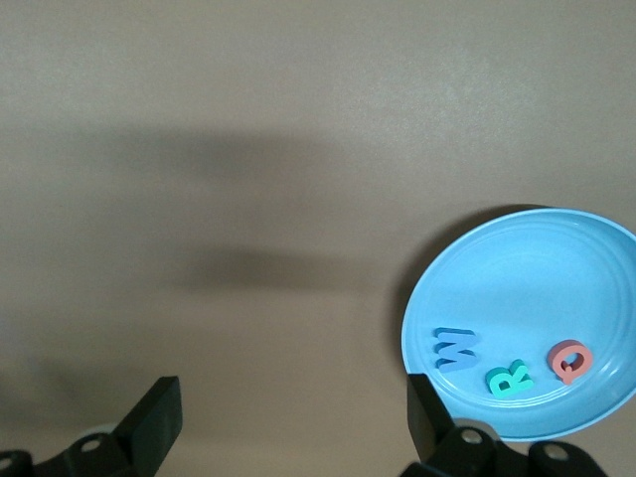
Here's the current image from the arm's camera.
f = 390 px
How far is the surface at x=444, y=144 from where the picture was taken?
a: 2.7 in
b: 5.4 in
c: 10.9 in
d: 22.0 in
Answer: c
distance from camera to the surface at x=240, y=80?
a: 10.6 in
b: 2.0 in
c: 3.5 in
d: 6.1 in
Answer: a
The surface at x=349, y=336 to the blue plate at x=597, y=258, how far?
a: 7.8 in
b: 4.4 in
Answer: a
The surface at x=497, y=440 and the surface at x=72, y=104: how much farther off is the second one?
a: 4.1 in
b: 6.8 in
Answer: b
